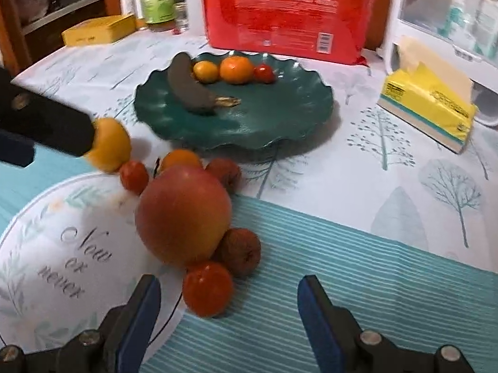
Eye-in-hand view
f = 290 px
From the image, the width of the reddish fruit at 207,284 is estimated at 3.2 centimetres.
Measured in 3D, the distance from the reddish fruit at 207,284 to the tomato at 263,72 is 30.7 centimetres.
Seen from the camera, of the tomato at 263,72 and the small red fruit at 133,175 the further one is the tomato.
